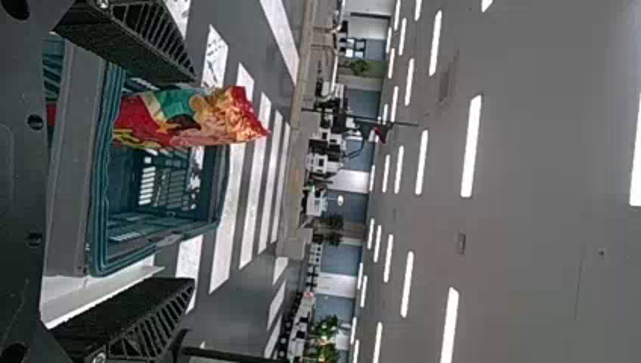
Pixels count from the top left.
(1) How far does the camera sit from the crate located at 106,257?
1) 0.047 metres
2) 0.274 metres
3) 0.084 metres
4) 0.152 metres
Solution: 2) 0.274 metres
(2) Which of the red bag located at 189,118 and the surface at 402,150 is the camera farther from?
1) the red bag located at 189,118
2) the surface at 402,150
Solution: 2) the surface at 402,150
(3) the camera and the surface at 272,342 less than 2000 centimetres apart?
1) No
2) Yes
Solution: 2) Yes
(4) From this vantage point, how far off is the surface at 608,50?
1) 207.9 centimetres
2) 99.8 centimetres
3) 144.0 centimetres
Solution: 1) 207.9 centimetres
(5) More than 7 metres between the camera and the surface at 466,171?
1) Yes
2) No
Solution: 2) No
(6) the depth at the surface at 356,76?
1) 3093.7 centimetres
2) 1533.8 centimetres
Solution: 2) 1533.8 centimetres
